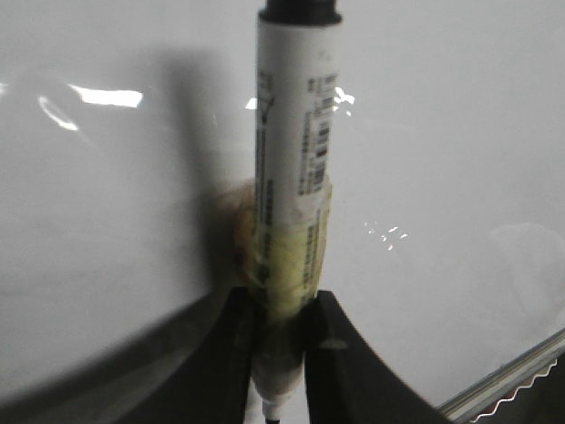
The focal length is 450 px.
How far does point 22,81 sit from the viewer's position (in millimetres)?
83

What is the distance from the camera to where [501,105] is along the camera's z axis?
184 millimetres

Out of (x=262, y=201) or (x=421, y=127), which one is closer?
(x=262, y=201)

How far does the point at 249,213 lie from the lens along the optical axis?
0.104 metres

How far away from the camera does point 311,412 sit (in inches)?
4.13

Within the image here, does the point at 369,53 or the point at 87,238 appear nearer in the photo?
the point at 87,238

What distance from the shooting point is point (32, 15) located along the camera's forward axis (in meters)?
0.080

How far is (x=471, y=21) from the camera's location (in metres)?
0.155

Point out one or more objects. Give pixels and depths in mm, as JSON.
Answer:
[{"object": "marker", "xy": [296, 131], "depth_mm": 76}, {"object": "whiteboard", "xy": [446, 131], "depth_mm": 166}]

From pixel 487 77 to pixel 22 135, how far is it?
0.519 feet

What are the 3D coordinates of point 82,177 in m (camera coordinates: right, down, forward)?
(-0.042, -0.007, 0.094)

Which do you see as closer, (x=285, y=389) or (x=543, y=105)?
(x=285, y=389)

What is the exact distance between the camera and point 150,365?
0.389ft

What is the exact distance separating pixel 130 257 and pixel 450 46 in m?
0.124

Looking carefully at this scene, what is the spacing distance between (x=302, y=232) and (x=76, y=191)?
0.048 meters

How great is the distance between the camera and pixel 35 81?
84 mm

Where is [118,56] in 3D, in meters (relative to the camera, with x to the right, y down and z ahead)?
(-0.033, -0.032, 0.091)

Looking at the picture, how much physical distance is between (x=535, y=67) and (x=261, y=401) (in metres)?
0.174
